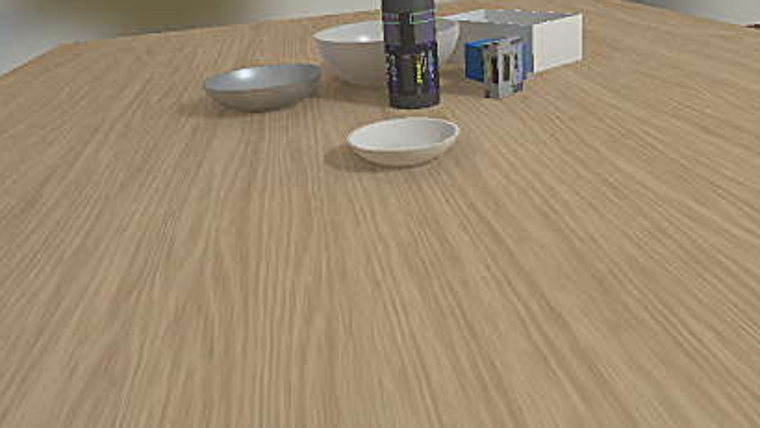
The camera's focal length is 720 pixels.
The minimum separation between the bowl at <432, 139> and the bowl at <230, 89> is 15.3 cm.
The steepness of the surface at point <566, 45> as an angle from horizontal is 90 deg.
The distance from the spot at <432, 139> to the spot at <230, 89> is 31.4 cm.
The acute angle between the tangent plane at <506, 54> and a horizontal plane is 90 deg.
